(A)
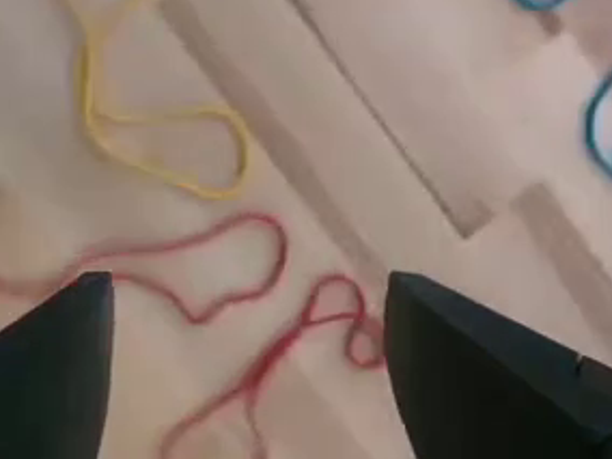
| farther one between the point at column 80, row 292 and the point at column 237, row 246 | The point at column 237, row 246 |
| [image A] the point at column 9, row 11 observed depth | 24.5 cm |
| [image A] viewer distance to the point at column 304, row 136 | 28.5 cm |
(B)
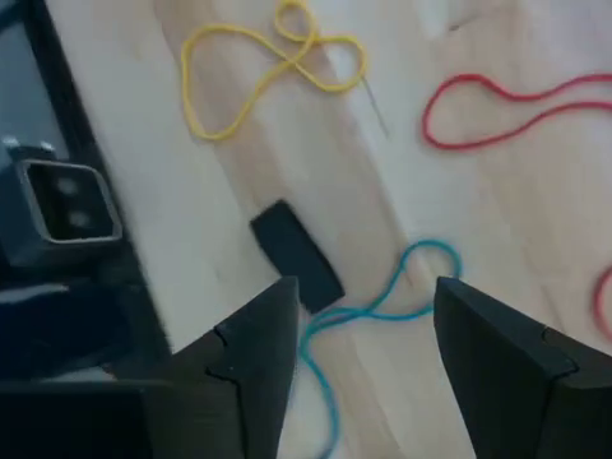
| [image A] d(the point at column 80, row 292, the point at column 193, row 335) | 19.7 cm |
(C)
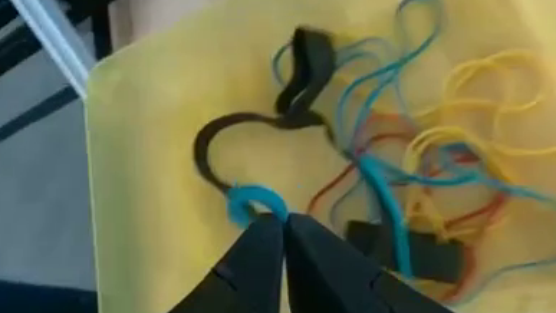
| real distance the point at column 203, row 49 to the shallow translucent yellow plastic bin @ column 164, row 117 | 5.9 cm |
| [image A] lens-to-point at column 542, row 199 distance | 31.9 cm |
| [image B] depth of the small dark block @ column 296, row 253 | 19.7 cm |
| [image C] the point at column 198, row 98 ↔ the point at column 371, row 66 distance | 12.9 cm |
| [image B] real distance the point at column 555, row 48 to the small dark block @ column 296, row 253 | 14.8 cm |
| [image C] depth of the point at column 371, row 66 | 29.0 cm |
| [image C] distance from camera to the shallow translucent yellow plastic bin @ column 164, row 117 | 35.6 cm |
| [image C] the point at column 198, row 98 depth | 34.5 cm |
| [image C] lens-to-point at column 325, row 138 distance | 29.4 cm |
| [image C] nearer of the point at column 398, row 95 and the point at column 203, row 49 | The point at column 398, row 95 |
